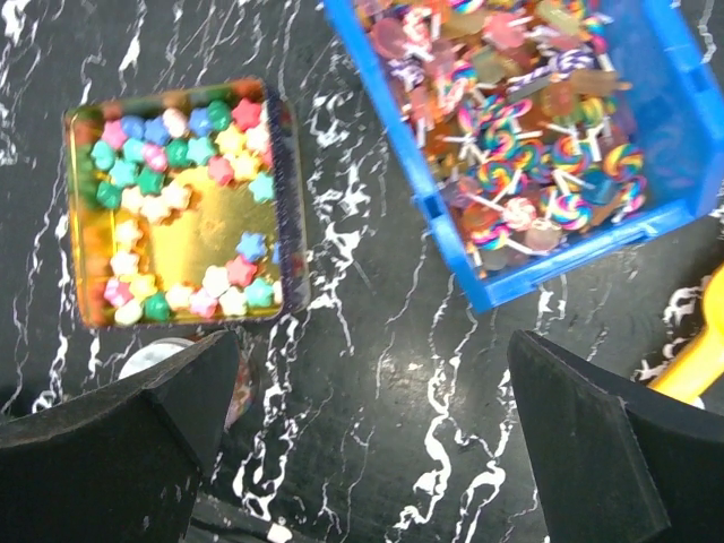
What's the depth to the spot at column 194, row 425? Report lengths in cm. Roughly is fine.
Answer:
12
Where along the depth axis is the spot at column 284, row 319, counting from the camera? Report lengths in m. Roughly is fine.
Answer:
0.40
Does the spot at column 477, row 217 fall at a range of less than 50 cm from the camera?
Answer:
Yes.
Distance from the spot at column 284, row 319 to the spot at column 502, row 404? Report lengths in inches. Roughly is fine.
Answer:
7
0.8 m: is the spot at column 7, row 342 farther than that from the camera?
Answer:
No.
